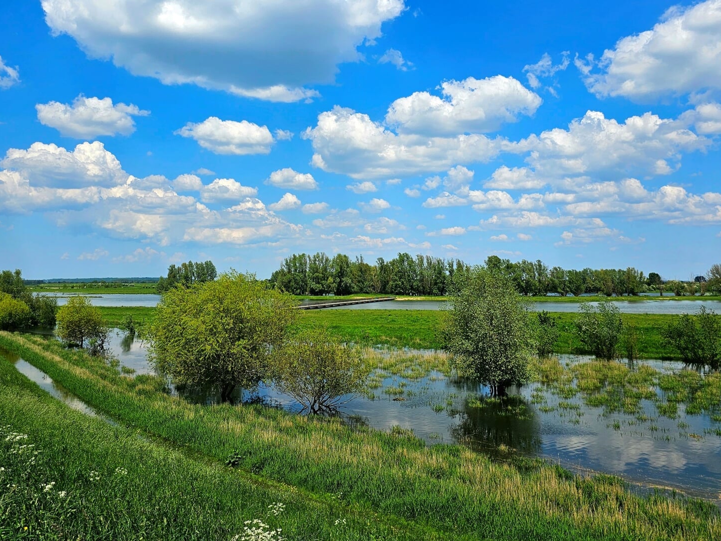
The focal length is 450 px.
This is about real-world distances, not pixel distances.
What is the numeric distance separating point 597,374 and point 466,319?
13379 millimetres

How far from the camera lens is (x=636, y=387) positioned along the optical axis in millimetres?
36004

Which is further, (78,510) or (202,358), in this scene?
(202,358)

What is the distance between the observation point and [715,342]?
46.8 m

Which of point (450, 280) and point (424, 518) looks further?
point (450, 280)

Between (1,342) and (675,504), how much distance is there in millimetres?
68485

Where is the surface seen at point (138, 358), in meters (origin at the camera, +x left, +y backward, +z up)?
(26.04, -51.18, -10.33)

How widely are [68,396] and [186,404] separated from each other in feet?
35.2

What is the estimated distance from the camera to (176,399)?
29.3 meters

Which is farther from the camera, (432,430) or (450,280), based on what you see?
(450,280)

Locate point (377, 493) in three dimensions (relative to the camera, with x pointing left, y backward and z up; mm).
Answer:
(-544, -15825, -7825)

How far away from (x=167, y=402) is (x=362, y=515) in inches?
715

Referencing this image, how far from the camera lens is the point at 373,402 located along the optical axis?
32284 millimetres

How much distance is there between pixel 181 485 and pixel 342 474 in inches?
252

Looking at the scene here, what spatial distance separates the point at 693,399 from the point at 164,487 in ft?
115

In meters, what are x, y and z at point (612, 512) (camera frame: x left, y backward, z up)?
(-8.18, -15.22, -7.90)

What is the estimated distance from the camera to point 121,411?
26587 mm

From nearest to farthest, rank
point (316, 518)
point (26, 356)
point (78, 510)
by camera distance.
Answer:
point (78, 510), point (316, 518), point (26, 356)

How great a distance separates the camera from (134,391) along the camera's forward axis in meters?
31.0

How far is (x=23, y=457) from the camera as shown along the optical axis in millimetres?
11650

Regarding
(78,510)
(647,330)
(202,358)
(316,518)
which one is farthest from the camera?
(647,330)

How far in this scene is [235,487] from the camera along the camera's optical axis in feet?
45.9

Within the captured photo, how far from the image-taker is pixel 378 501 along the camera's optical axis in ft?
50.8
